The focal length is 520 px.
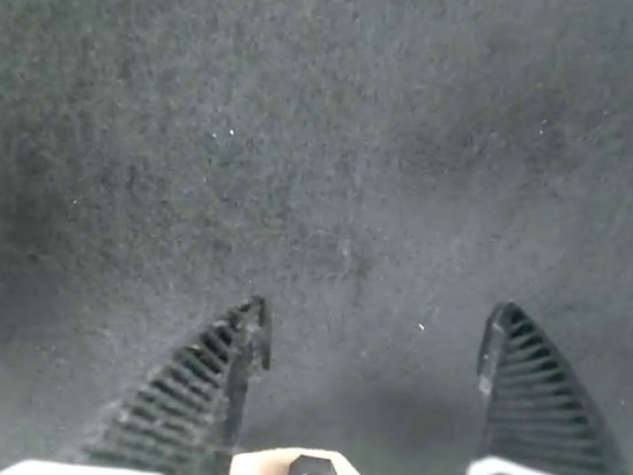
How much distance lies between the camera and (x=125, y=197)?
0.172 meters

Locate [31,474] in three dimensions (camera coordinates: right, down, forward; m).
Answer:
(-0.041, 0.034, 0.074)

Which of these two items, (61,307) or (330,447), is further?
(330,447)

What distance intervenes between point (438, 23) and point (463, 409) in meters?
0.140

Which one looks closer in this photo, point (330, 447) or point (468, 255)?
point (468, 255)

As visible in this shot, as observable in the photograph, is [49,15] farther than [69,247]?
No

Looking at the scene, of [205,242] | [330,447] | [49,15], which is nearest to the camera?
[49,15]

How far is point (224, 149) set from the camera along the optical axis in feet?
0.542

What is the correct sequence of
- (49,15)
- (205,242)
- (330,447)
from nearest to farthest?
1. (49,15)
2. (205,242)
3. (330,447)

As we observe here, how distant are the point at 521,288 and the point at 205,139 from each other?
11.8 cm

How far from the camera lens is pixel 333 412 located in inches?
8.13

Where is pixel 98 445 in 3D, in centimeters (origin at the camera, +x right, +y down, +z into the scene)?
(-3.5, 3.4, 8.5)

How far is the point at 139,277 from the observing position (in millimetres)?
184

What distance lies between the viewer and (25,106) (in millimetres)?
160

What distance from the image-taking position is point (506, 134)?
0.534 ft

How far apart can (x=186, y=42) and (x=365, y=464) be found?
0.569 feet

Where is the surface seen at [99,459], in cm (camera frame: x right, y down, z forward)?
(-3.4, 3.5, 8.3)

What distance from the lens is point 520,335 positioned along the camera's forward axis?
0.108 metres

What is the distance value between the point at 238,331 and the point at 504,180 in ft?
0.330

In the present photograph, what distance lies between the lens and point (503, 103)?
0.159 metres

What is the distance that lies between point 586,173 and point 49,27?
0.168 m

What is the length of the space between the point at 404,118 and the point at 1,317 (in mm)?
160

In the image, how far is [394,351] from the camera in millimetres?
195
